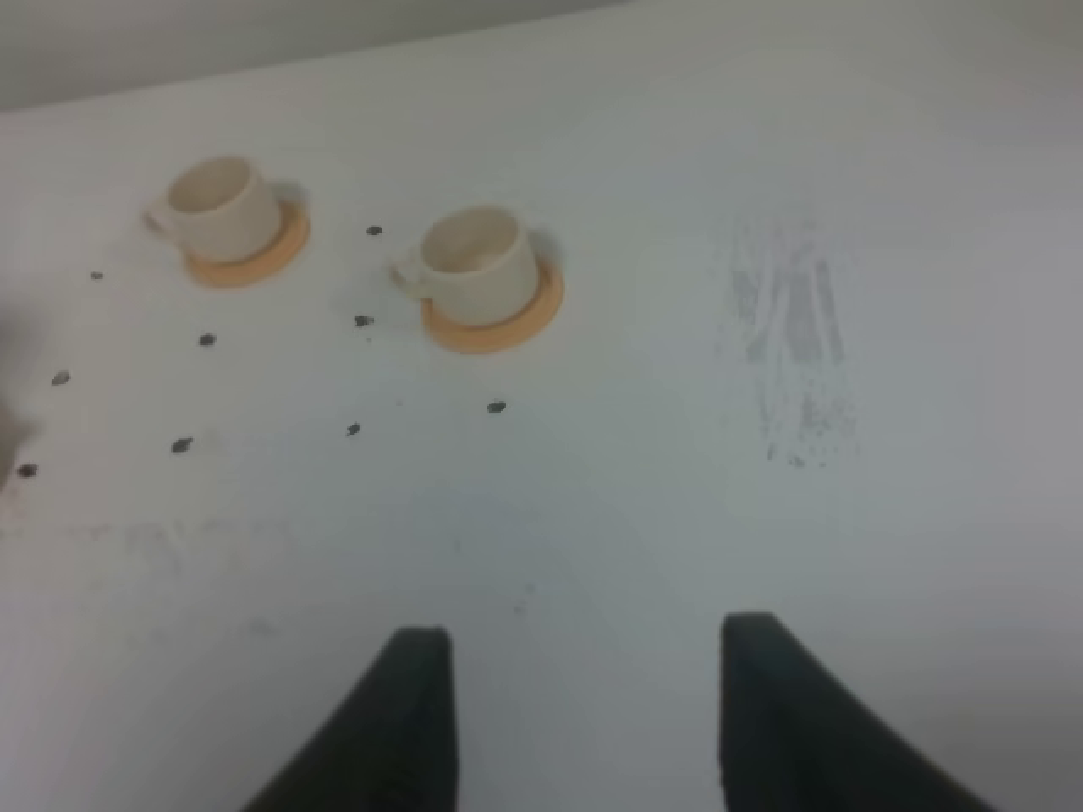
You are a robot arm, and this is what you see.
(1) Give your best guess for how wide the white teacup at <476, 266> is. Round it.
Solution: For the white teacup at <476, 266>, the width is 6 cm.
